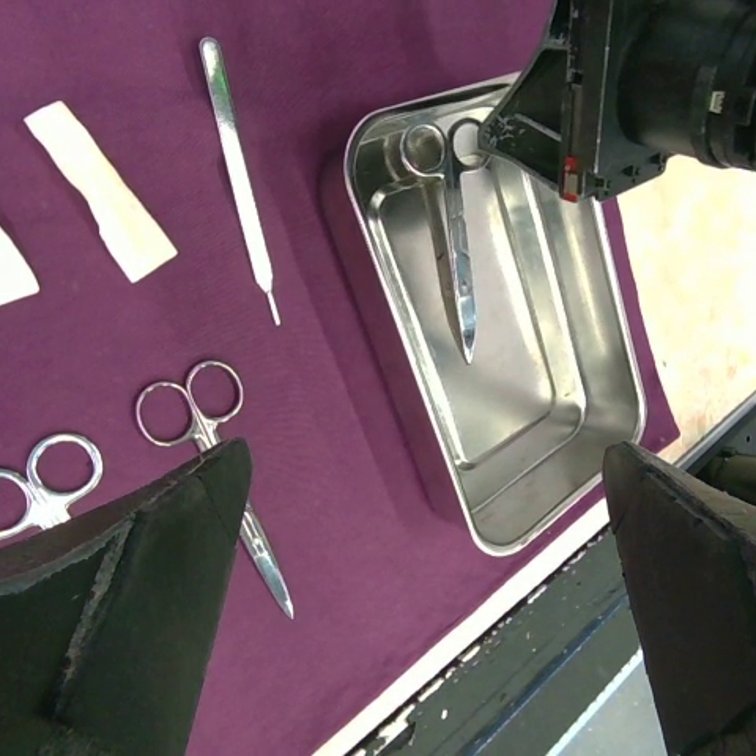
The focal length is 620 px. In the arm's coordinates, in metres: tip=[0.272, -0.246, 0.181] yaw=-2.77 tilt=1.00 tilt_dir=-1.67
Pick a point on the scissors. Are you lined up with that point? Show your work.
Scissors: pixel (49, 504)
Going straight down, the gripper lands at: (229, 414)
Offset right in the image: about -0.074 m
Offset up in the image: about -0.032 m
Image right, in the arm's axes = (cos(yaw), sin(yaw)) = (cos(-2.77), sin(-2.77)) = (-0.932, -0.363)
Image up, in the arm's axes = (-sin(yaw), cos(yaw)) = (0.363, -0.932)
Move = offset right * image right + offset up * image up = -0.074 * (-0.932, -0.363) + (-0.032) * (0.363, -0.932) = (0.057, 0.057) m
New position = tip + move = (0.272, -0.246) + (0.057, 0.057) = (0.329, -0.189) m
Length of the move = sqrt(0.057^2 + 0.057^2) = 0.081 m
Lined up (within 0.02 m)? 0.081 >= 0.02, so no
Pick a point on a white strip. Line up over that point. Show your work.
White strip: pixel (140, 248)
Going straight down, the gripper lands at: (229, 414)
Offset right in the image: about -0.038 m
Offset up in the image: about 0.073 m
Image right, in the arm's axes = (cos(yaw), sin(yaw)) = (cos(-2.77), sin(-2.77)) = (-0.932, -0.363)
Image up, in the arm's axes = (-sin(yaw), cos(yaw)) = (0.363, -0.932)
Move = offset right * image right + offset up * image up = -0.038 * (-0.932, -0.363) + 0.073 * (0.363, -0.932) = (0.062, -0.054) m
New position = tip + move = (0.272, -0.246) + (0.062, -0.054) = (0.334, -0.300) m
Length of the move = sqrt(0.062^2 + (-0.054)^2) = 0.082 m
Lined up before moving (within 0.02 m)? 0.082 >= 0.02, so no
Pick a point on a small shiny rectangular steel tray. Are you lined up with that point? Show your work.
Small shiny rectangular steel tray: pixel (512, 429)
Going straight down, the gripper lands at: (229, 414)
Offset right in the image: about 0.185 m
Offset up in the image: about -0.019 m
Image right, in the arm's axes = (cos(yaw), sin(yaw)) = (cos(-2.77), sin(-2.77)) = (-0.932, -0.363)
Image up, in the arm's axes = (-sin(yaw), cos(yaw)) = (0.363, -0.932)
Move = offset right * image right + offset up * image up = 0.185 * (-0.932, -0.363) + (-0.019) * (0.363, -0.932) = (-0.179, -0.049) m
New position = tip + move = (0.272, -0.246) + (-0.179, -0.049) = (0.093, -0.295) m
Length of the move = sqrt((-0.179)^2 + (-0.049)^2) = 0.186 m
Lined up (within 0.02 m)? 0.186 >= 0.02, so no
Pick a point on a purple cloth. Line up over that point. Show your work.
Purple cloth: pixel (386, 575)
Going straight down, the gripper lands at: (229, 414)
Offset right in the image: about 0.090 m
Offset up in the image: about -0.097 m
Image right, in the arm's axes = (cos(yaw), sin(yaw)) = (cos(-2.77), sin(-2.77)) = (-0.932, -0.363)
Image up, in the arm's axes = (-sin(yaw), cos(yaw)) = (0.363, -0.932)
Move = offset right * image right + offset up * image up = 0.090 * (-0.932, -0.363) + (-0.097) * (0.363, -0.932) = (-0.119, 0.058) m
New position = tip + move = (0.272, -0.246) + (-0.119, 0.058) = (0.153, -0.188) m
Length of the move = sqrt((-0.119)^2 + 0.058^2) = 0.132 m
Lined up before moving (within 0.02 m)? 0.132 >= 0.02, so no
